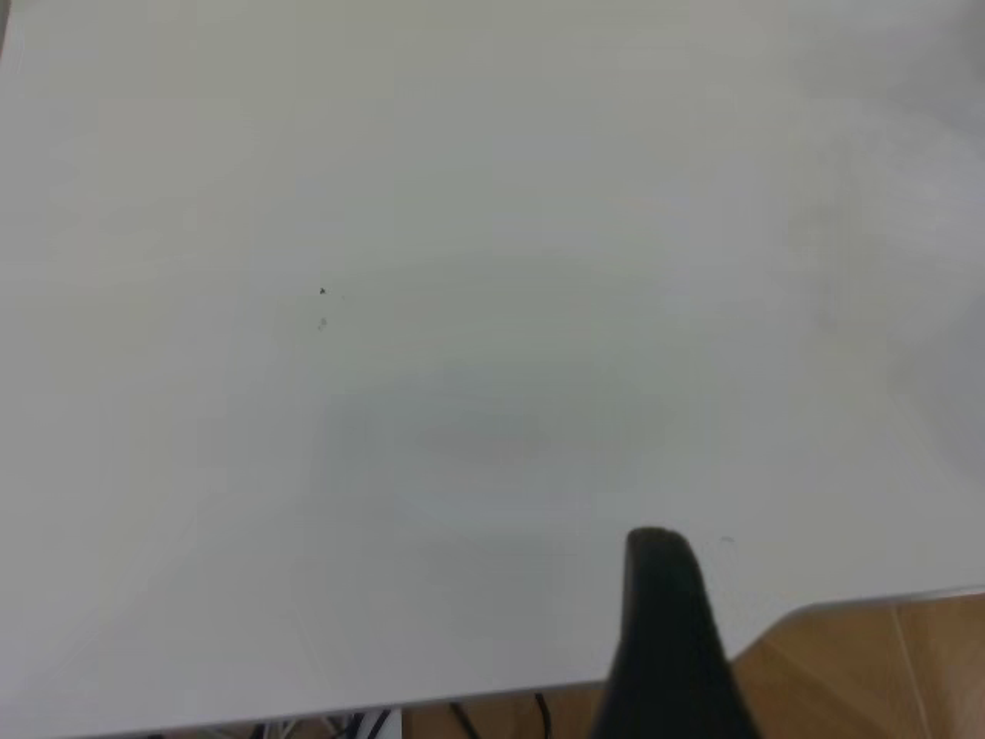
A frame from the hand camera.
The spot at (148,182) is 0 cm above the work surface.
